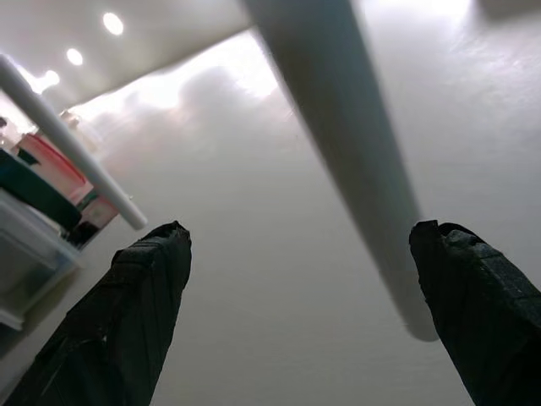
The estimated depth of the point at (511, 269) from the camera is 7.2 cm.
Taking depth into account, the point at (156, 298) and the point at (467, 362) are 7.2 cm apart.
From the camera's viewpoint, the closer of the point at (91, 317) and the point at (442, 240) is the point at (91, 317).
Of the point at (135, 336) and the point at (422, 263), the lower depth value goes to the point at (135, 336).
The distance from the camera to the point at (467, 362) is 7.6 cm.
